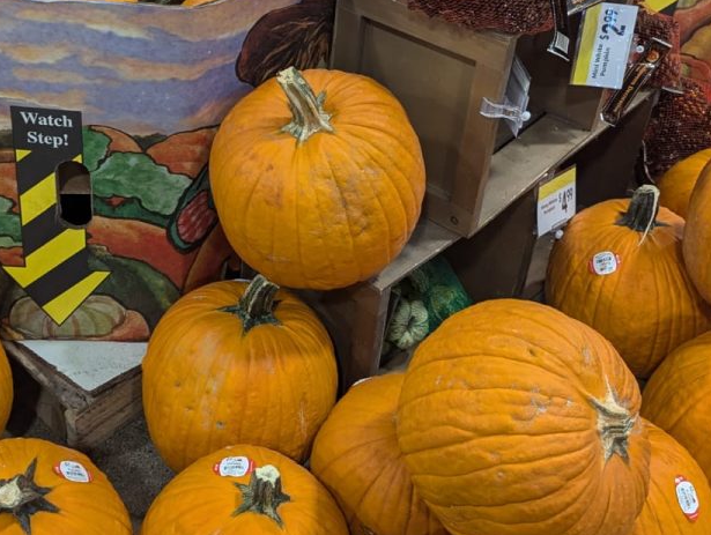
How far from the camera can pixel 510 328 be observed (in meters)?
1.40

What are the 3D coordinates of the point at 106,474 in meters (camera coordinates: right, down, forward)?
(-0.50, 0.41, 1.87)

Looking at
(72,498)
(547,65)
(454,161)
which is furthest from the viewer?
(547,65)

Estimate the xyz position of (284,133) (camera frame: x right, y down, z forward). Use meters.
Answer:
(-0.12, -0.22, 1.53)

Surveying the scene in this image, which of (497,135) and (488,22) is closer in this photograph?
(488,22)

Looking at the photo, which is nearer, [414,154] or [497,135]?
[414,154]

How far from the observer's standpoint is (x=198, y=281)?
1.92m

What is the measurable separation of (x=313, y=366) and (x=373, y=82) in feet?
1.73

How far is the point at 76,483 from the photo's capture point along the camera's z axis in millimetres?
1504

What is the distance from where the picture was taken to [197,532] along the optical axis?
1440mm

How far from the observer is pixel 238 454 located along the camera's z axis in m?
1.56

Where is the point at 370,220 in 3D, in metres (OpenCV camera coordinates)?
(0.02, -0.08, 1.54)

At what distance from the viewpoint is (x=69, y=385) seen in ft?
5.81

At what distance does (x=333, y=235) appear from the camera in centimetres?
153

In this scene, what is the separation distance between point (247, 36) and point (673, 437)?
1.10 meters

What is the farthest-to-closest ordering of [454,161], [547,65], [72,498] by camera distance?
1. [547,65]
2. [454,161]
3. [72,498]

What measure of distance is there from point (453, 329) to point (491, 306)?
7cm

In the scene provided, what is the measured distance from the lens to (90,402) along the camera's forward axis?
1766 millimetres

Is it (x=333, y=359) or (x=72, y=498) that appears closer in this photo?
(x=72, y=498)

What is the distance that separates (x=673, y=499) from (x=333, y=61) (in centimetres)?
97

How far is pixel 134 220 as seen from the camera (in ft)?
5.73

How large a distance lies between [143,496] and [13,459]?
0.41 meters

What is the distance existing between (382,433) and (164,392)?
40cm
